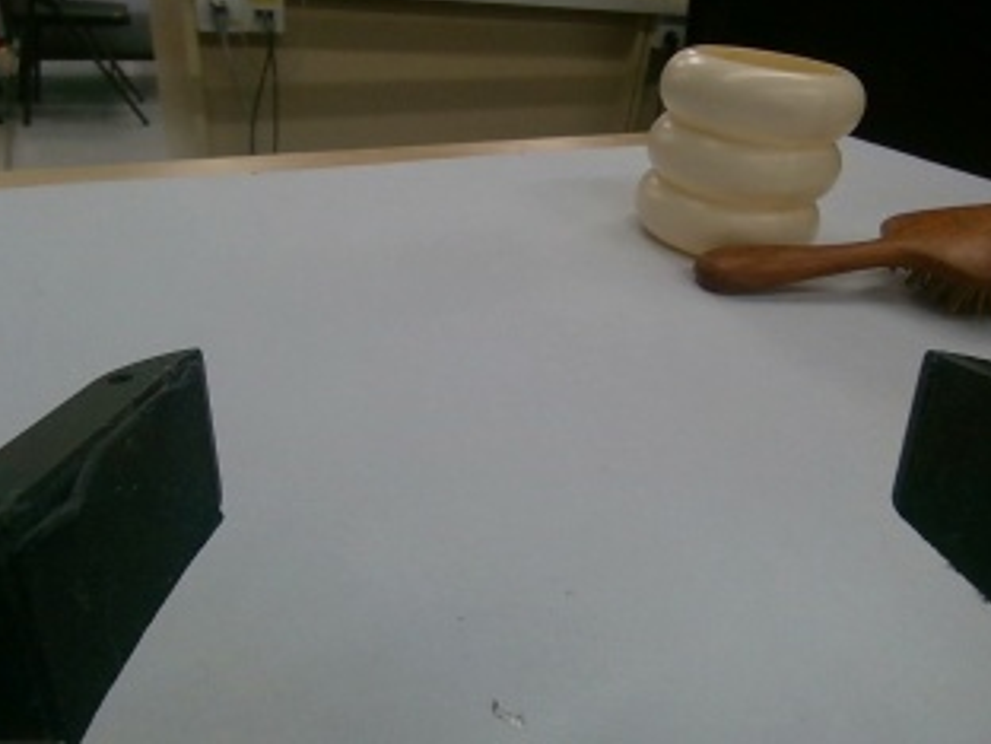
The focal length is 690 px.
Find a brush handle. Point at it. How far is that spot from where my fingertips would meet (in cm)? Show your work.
Where the fingertips would meet: pixel (544, 375), depth: about 11.2 cm
Brush handle: pixel (738, 268), depth: about 34.0 cm
Ahead = object depth - fingertip depth = 34.0 - 11.2 = 22.8 cm
Right of the fingertips: about 11.6 cm
Down from the fingertips: about -4.9 cm
Distance = sqrt(ahead^2 + right^2 + down^2) = sqrt(22.8^2 + 11.6^2 + (-4.9)^2) = 26.0 cm
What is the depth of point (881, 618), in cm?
18.4
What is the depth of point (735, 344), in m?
0.30
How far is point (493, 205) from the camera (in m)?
0.42
